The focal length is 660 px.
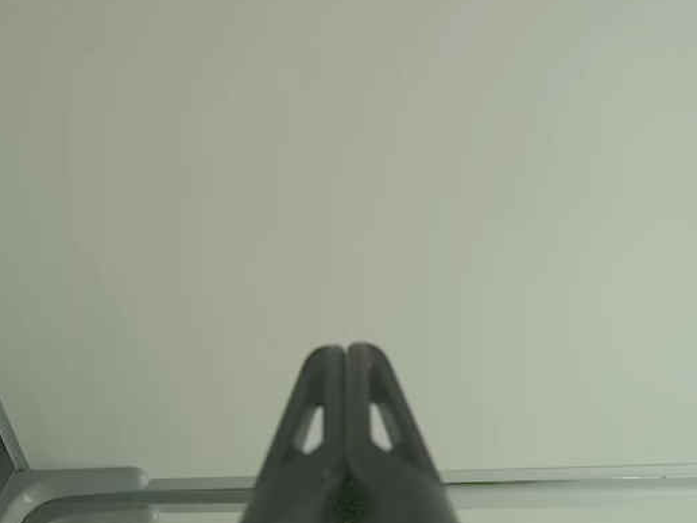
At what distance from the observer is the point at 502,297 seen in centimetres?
76.1

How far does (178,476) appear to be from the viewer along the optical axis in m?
0.913

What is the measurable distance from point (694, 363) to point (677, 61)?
1.237ft

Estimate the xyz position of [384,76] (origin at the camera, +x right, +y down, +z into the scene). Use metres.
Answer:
(0.036, -0.175, 0.642)

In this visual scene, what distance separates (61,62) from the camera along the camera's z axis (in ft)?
2.090

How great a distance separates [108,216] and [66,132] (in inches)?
3.72

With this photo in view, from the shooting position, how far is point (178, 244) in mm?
731

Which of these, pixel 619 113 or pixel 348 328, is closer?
pixel 619 113

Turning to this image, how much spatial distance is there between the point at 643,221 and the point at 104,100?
56.9 centimetres

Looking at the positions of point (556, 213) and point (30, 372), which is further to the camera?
point (30, 372)

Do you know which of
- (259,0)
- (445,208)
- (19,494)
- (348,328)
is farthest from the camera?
(19,494)

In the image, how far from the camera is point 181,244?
731mm

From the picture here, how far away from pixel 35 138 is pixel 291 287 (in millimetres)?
302

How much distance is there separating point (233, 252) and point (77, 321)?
0.703ft

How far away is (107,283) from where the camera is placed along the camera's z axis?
75.6 cm

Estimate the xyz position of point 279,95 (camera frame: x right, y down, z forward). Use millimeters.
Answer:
(-65, -159, 651)

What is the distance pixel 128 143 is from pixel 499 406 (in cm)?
54.3

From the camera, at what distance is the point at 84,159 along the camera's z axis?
0.683 metres

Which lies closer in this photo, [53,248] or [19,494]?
[53,248]

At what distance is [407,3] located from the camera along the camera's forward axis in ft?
2.002

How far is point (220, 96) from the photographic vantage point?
652 millimetres

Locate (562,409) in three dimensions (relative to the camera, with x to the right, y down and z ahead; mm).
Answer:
(281, 193, 842)

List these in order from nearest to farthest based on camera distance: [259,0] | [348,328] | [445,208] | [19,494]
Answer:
[259,0] < [445,208] < [348,328] < [19,494]
